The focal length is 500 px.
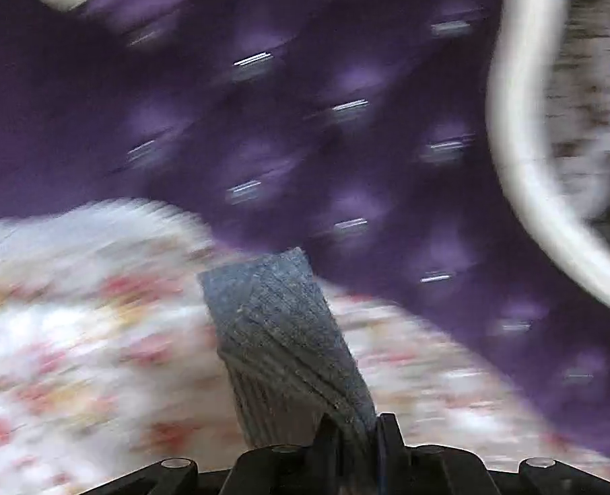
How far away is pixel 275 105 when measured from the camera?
434 mm

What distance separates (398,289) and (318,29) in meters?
0.253

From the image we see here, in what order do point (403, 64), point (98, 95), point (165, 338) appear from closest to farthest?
1. point (165, 338)
2. point (98, 95)
3. point (403, 64)

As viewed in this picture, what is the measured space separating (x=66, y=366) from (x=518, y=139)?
1.416ft

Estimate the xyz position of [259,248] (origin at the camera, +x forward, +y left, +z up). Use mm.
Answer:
(481, 43, -1)

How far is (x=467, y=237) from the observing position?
0.459 metres

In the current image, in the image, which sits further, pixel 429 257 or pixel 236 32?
pixel 429 257

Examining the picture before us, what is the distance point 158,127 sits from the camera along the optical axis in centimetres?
42.1

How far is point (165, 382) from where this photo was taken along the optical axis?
0.931 feet

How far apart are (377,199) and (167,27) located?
0.244m

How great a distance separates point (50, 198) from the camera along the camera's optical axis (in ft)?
1.176

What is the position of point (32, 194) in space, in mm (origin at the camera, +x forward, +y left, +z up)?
(340, 206, 46)

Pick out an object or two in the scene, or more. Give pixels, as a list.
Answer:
- grey strap (286, 348)

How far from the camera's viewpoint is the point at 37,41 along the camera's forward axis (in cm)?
32.0

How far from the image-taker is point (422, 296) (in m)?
0.475

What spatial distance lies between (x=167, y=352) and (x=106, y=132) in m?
0.204

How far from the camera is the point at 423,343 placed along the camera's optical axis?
45.7 centimetres

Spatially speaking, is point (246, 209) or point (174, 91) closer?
point (174, 91)
